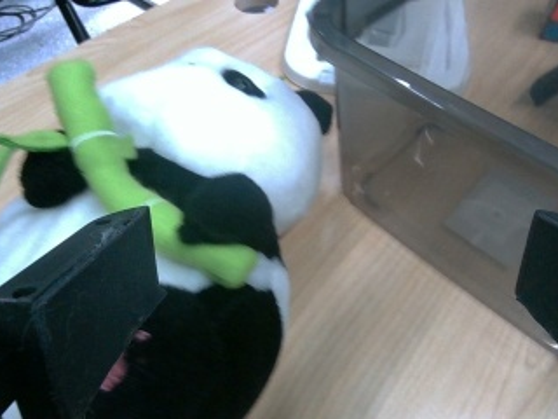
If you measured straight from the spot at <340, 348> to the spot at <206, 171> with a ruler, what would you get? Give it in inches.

4.8 inches

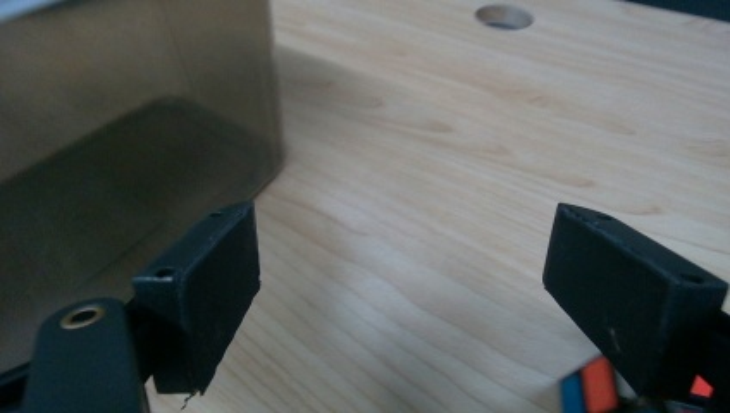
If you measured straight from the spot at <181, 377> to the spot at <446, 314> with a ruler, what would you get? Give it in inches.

4.6 inches

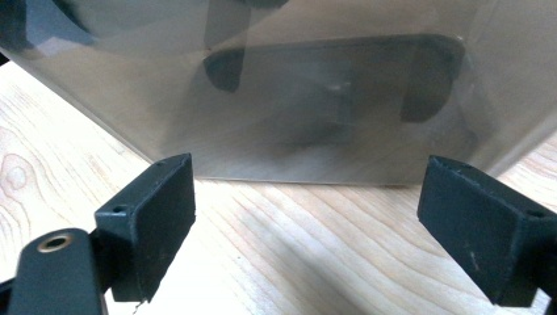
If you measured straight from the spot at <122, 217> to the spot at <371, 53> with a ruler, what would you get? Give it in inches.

2.5 inches

